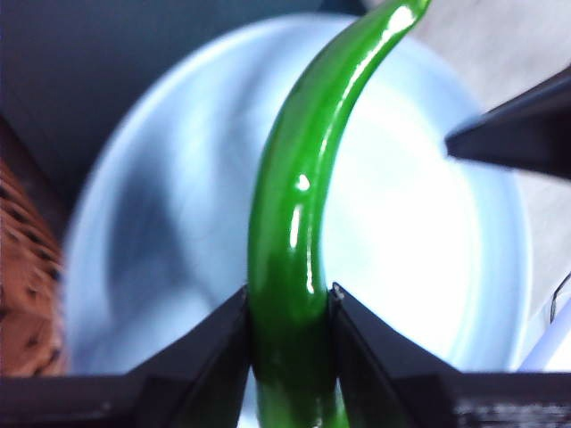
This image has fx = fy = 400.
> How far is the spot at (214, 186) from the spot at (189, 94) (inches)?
2.0 inches
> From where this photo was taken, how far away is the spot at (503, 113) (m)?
0.152 meters
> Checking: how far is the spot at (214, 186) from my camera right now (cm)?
21.0 centimeters
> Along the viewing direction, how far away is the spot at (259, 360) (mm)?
84 millimeters
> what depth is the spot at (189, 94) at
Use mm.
211 millimeters
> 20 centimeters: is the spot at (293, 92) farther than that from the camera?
no
